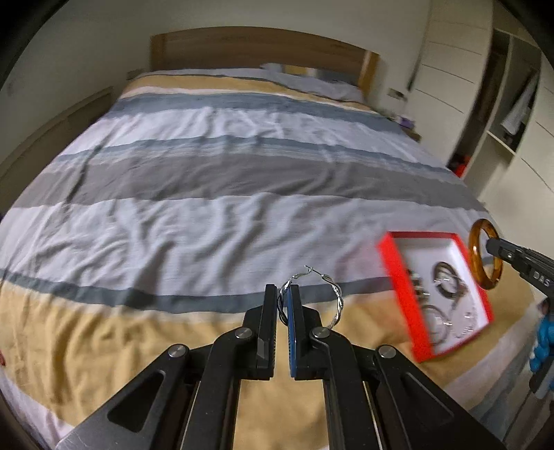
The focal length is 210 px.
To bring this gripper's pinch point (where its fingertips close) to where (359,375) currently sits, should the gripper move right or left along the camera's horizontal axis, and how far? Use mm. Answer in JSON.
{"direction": "right", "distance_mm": 23}

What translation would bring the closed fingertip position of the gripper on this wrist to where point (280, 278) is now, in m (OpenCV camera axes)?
(-0.001, 0.018, 0.131)

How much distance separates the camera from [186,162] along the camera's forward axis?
15.96 inches

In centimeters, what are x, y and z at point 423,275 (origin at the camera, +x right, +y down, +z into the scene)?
(24.4, 6.7, 30.5)

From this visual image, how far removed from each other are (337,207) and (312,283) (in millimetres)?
171

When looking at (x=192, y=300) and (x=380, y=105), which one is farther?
(x=380, y=105)

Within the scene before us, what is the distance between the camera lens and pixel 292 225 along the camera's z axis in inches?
12.84

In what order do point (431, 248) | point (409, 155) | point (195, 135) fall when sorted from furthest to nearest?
point (409, 155) > point (195, 135) > point (431, 248)

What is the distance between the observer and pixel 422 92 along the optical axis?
1.300 m

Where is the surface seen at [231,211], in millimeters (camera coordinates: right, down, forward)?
(-79, -38, 325)

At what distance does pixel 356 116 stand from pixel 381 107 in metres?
1.069

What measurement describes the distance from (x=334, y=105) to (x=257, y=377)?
52.20 inches

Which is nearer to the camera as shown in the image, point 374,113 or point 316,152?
point 316,152

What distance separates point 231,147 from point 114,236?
1.091ft

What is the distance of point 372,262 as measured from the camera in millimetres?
306

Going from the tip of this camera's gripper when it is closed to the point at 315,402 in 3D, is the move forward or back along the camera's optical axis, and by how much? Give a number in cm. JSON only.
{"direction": "forward", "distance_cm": 2.4}

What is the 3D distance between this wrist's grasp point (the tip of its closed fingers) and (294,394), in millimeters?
123

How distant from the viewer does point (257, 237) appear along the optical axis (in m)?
0.300

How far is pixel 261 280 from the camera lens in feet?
0.843

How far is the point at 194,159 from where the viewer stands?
41.8 centimetres

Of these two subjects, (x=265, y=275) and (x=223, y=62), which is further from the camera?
(x=223, y=62)

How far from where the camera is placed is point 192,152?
440mm

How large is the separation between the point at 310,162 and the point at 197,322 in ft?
1.361

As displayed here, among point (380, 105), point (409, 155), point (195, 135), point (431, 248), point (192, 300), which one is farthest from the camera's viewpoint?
point (380, 105)

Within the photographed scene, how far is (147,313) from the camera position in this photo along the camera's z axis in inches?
7.77

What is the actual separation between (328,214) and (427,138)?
1789 mm

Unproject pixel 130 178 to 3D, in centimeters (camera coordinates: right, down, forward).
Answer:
(-30.9, -11.8, 34.5)
